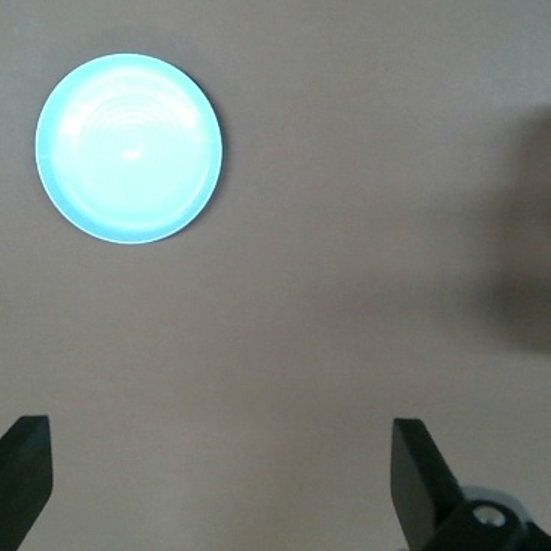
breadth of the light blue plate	18.4 centimetres.
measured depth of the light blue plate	57.4 centimetres.
